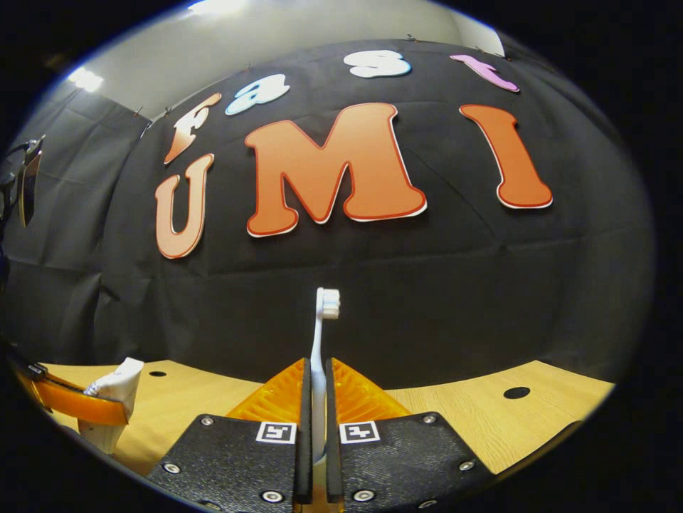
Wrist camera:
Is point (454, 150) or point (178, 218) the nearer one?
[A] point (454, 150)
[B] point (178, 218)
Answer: A
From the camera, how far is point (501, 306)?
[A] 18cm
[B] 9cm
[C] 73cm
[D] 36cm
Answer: D
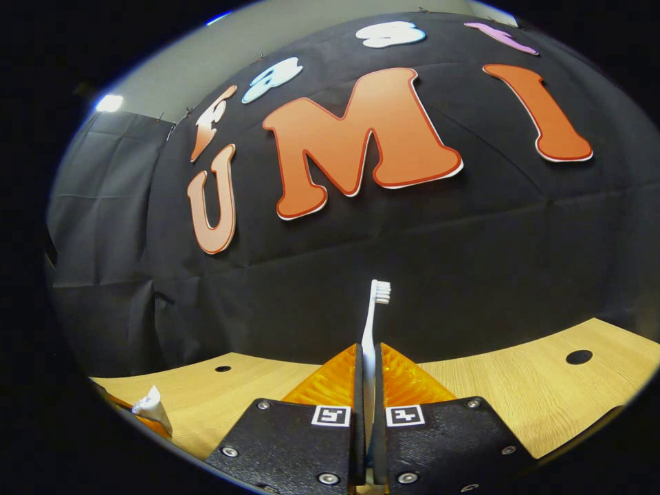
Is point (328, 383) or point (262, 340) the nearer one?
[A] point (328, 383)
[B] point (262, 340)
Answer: A
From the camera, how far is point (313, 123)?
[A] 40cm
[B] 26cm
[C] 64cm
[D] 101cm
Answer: A
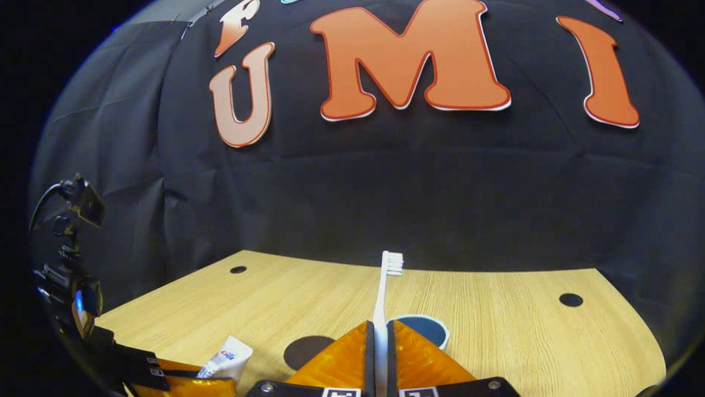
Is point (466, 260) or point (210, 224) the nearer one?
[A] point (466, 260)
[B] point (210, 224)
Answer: A
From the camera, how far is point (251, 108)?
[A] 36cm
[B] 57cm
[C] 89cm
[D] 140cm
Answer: B
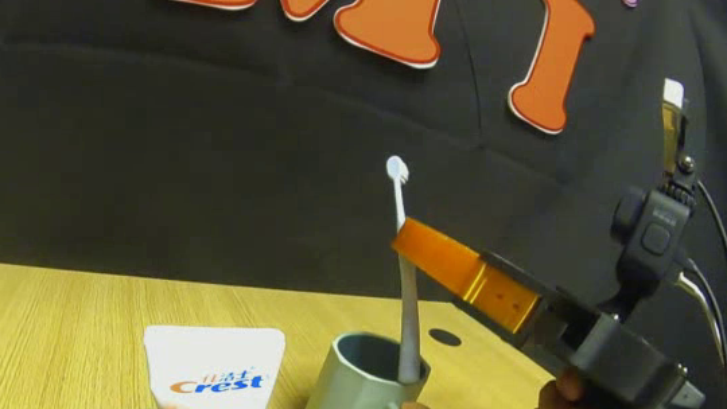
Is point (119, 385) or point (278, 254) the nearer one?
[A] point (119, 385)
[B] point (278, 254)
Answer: A
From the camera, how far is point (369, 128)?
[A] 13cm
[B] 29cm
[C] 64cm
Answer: C
